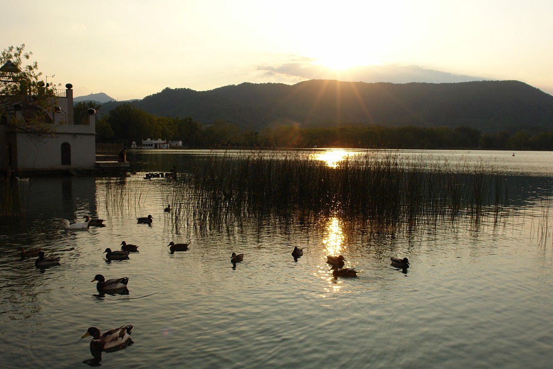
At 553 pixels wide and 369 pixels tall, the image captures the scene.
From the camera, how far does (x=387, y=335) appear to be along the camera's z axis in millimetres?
6696

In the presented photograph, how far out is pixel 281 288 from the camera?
869cm

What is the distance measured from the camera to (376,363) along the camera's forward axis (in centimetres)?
585

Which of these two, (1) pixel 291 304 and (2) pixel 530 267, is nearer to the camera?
(1) pixel 291 304

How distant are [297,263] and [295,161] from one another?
367 inches

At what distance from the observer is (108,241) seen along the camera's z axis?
12.5m

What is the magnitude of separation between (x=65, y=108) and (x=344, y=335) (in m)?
39.9

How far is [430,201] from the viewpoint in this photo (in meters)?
20.9

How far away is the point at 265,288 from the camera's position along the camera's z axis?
28.4 feet

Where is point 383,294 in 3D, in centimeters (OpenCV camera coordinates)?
(197, 202, 857)

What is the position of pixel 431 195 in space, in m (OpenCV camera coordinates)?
(7.59, 0.55, 23.05)

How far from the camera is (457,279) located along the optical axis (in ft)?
31.9

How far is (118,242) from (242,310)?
619 centimetres

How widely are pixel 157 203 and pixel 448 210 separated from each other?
40.8ft

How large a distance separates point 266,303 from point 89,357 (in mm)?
3110

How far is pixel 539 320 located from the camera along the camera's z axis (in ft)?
25.0

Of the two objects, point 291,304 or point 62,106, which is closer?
point 291,304

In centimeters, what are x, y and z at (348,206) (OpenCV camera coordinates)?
(277, 86, 1800)

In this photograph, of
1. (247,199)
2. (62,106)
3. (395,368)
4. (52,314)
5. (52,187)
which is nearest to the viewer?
(395,368)

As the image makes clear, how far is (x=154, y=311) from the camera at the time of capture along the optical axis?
7.32 meters

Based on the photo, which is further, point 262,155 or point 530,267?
point 262,155

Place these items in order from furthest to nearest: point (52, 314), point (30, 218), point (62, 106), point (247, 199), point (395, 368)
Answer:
point (62, 106), point (247, 199), point (30, 218), point (52, 314), point (395, 368)

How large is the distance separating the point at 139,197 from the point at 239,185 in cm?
708
